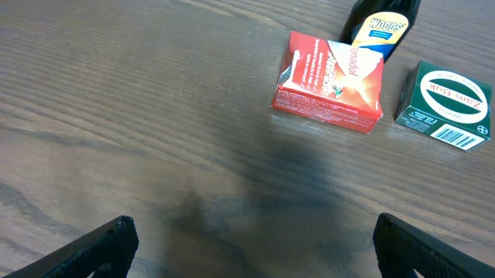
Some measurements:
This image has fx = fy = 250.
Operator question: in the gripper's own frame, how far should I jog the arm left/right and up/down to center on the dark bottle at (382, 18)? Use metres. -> right 0.108, up 0.071
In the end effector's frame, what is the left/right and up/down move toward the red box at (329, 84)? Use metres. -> right 0.064, up 0.024
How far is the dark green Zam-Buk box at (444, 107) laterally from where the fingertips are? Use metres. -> right 0.162
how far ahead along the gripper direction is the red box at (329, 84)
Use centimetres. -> 12.8
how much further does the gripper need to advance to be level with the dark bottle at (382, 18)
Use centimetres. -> 15.4
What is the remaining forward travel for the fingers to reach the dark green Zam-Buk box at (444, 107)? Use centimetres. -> 12.6
